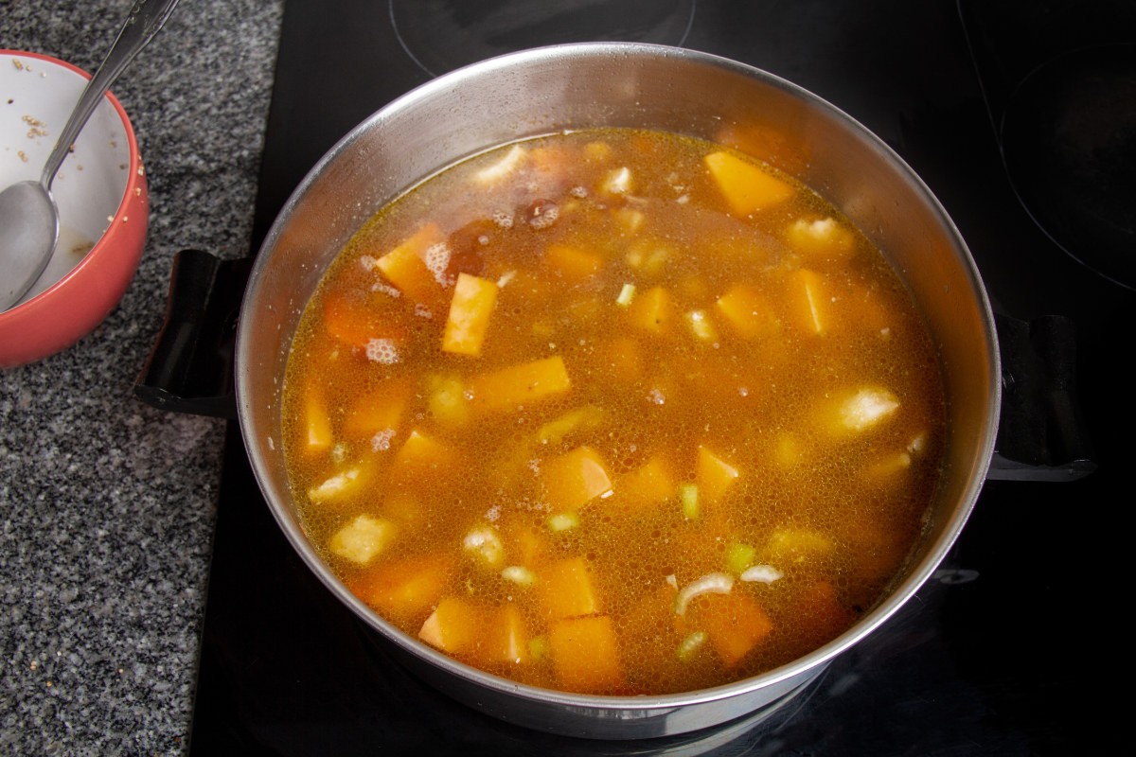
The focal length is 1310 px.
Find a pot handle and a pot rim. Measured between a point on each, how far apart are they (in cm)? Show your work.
Pot handle: pixel (197, 337), depth ~ 43.0 cm
Pot rim: pixel (695, 695), depth ~ 37.0 cm
Difference across the image ~ 18.9 cm
Depth difference = 43.0 - 37.0 = 6.0 cm
Total distance = sqrt(difference across the image**2 + depth difference**2) = sqrt(18.9**2 + 6.0**2) = 19.8 cm
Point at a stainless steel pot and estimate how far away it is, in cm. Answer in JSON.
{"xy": [649, 106], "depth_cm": 50.9}
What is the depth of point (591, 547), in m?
0.438
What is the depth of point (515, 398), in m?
0.464
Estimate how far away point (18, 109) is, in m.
0.505
